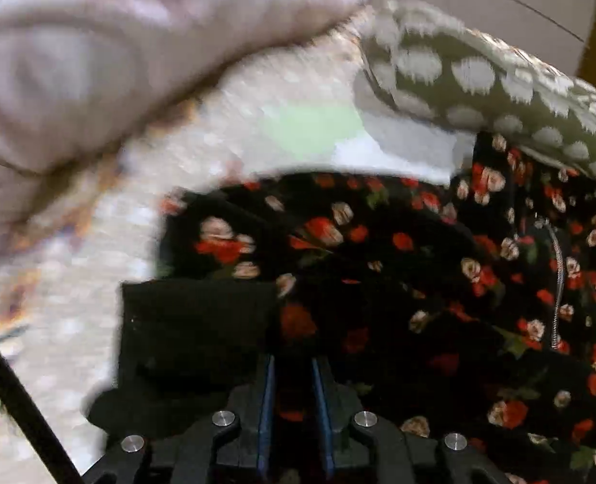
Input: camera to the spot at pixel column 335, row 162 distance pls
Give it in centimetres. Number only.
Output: 22.7
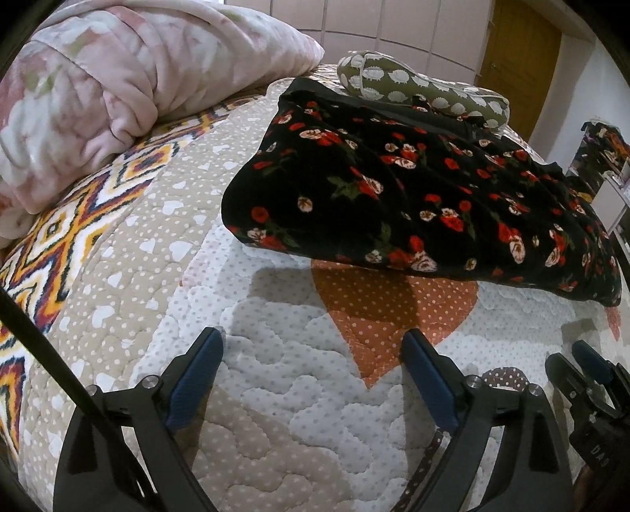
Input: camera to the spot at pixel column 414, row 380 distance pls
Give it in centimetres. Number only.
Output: 9.2
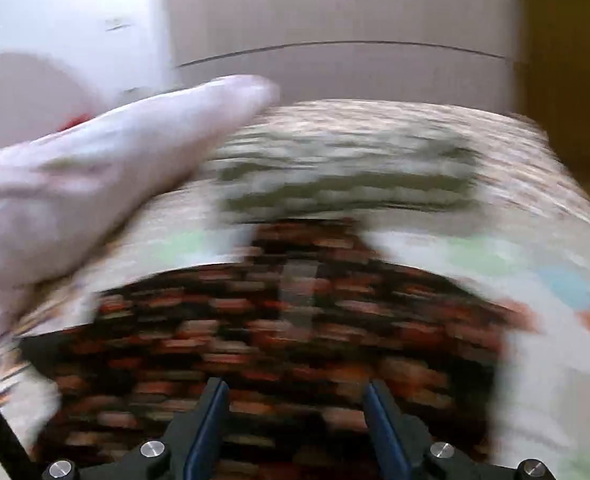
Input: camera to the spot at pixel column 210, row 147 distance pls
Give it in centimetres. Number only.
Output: 77.7
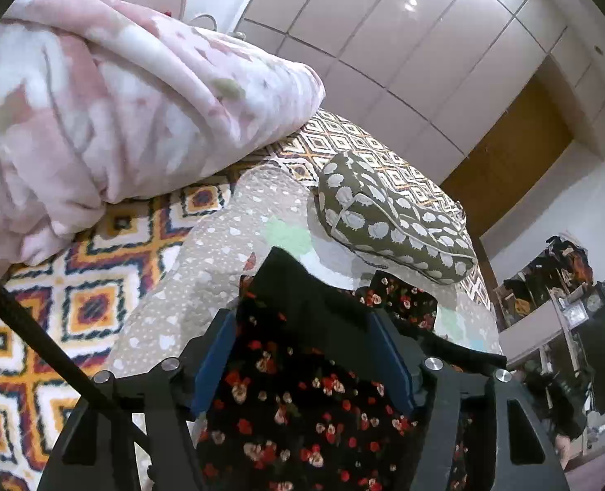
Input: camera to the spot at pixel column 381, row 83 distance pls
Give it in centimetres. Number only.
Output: 155.4
